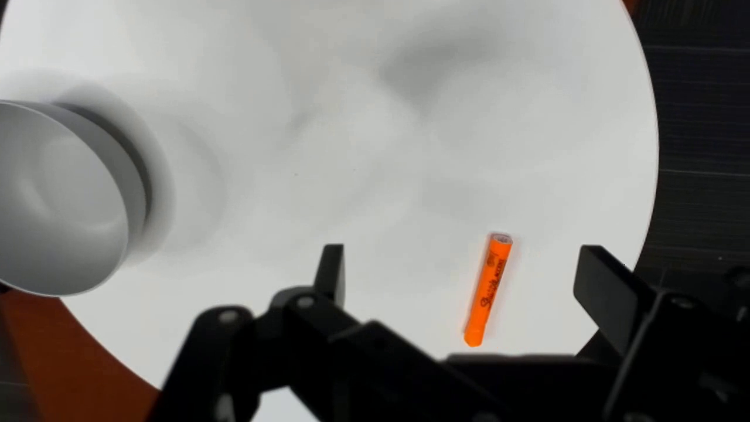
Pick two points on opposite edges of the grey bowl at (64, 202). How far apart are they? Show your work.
Actual span ≈ 15.7 cm
Edge pixels: (73, 112), (73, 295)
Span in pixels = 295 - 112 = 183 px
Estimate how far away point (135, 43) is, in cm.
35.3
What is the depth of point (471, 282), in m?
0.412
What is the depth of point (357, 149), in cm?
37.1
